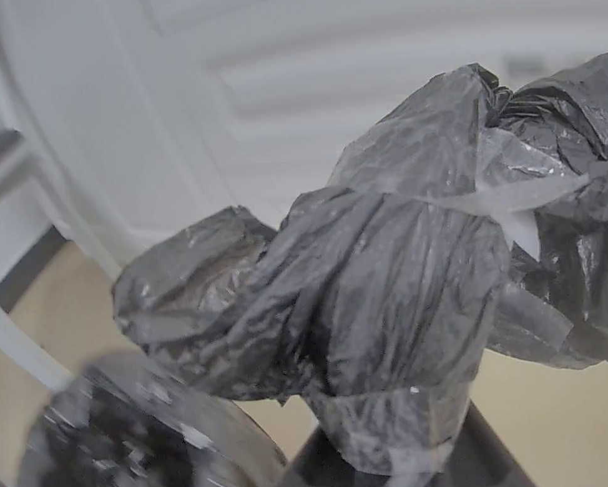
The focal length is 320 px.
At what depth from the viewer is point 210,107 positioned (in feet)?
1.190

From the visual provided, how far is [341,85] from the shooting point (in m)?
0.279

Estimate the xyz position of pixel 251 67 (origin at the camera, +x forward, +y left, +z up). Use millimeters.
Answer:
(303, 60, 172)

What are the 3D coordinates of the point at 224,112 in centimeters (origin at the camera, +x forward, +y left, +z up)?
(36.0, 9.7, 14.5)

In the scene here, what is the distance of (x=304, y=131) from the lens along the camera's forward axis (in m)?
0.336

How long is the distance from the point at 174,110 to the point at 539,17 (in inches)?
16.03

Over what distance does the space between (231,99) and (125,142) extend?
24.2 cm

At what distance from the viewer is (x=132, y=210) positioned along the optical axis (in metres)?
0.633

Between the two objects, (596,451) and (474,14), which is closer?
(474,14)

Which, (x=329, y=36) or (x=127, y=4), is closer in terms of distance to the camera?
(x=329, y=36)

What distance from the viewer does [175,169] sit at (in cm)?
47.6

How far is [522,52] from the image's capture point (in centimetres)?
18.6

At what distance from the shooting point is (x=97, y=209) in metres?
0.706

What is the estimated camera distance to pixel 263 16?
0.258 m

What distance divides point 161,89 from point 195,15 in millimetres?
117

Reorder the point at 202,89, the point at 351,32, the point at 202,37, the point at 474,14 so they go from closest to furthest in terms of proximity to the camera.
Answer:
the point at 474,14
the point at 351,32
the point at 202,37
the point at 202,89

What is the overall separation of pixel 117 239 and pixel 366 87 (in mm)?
731

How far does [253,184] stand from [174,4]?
0.762 feet

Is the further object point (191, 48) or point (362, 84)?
point (191, 48)

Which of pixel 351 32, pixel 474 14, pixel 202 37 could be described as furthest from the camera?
pixel 202 37

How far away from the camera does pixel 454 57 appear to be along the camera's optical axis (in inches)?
8.51

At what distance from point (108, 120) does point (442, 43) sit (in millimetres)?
485

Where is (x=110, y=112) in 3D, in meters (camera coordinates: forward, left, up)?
(0.446, 0.300, 0.180)
